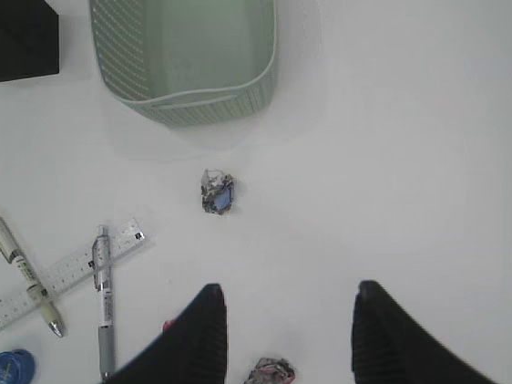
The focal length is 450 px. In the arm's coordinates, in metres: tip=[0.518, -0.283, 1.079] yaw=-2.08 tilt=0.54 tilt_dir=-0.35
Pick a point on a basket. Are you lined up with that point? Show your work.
Basket: at (182, 61)
Spot straight below the gripper: (310, 263)
Offset right in the image ≈ -0.131 m
Offset up in the image ≈ 0.208 m
Image right, in the arm's axes = (cos(yaw), sin(yaw)) = (cos(-2.08), sin(-2.08)) = (-0.487, -0.873)
Image up, in the arm's axes = (-sin(yaw), cos(yaw)) = (0.873, -0.487)
Move = offset right × image right + offset up × image up = -0.131 × (-0.487, -0.873) + 0.208 × (0.873, -0.487) = (0.245, 0.013) m
Target = tip + move = (0.518, -0.283) + (0.245, 0.013) = (0.763, -0.270) m
Length of the move = √(0.245² + 0.013²) = 0.245 m
Lined up (within 0.02 m)? 0.245 ≥ 0.02, so no
